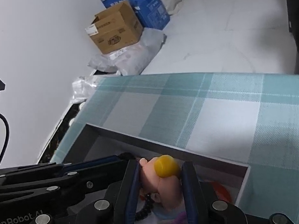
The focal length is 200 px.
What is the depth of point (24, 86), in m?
0.847
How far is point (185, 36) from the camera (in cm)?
113.3
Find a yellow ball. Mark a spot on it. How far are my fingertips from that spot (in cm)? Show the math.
Where the fingertips would meet: at (163, 169), depth ≈ 12.9 cm
Yellow ball: at (165, 166), depth ≈ 10.6 cm
Forward = object depth - fingertip depth = 10.6 - 12.9 = -2.3 cm
Right of the fingertips ≈ 0.1 cm
Down from the fingertips ≈ -0.9 cm
Straight-line distance = √(forward² + right² + down²) = √((-2.3)² + 0.1² + (-0.9)²) = 2.5 cm
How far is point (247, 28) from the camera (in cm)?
95.2
